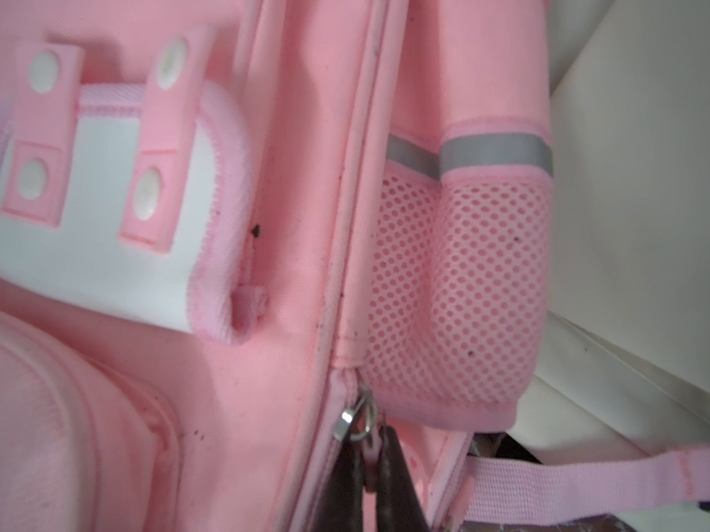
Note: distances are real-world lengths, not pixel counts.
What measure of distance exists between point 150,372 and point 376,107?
0.10 meters

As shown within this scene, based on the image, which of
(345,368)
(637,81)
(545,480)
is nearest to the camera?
(345,368)

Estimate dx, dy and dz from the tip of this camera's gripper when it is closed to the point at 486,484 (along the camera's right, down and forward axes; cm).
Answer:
(5.1, 3.5, 2.8)

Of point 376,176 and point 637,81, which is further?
point 637,81

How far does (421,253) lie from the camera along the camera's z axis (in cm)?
9.2

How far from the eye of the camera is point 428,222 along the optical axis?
93 millimetres

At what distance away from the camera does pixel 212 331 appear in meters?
0.08

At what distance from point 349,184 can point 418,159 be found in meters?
0.03

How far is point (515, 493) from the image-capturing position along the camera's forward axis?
12.5 centimetres

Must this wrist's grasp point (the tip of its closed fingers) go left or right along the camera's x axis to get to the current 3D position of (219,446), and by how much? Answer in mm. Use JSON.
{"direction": "left", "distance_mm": 46}

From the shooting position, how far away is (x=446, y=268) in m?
0.09

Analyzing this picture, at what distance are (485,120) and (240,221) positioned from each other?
0.07m

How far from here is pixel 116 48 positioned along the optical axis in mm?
103

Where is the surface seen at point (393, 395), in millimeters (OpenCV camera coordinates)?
(11, 35, 86)

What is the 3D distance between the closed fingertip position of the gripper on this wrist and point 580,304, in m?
0.09

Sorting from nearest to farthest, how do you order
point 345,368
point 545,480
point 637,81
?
point 345,368, point 637,81, point 545,480

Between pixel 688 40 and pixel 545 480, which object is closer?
pixel 688 40

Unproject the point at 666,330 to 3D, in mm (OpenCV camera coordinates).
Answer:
(122, 24, 111)

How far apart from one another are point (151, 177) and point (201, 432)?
72 millimetres

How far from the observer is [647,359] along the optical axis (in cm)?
11.3

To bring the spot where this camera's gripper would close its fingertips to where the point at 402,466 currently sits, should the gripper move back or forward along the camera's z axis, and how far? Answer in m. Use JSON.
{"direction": "back", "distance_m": 0.021}

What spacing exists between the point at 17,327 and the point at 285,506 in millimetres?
99

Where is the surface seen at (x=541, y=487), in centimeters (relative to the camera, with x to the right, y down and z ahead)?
(8.1, 8.9, 12.4)

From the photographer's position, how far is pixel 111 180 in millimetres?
92

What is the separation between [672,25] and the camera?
3.91 inches

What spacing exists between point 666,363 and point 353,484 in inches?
5.21
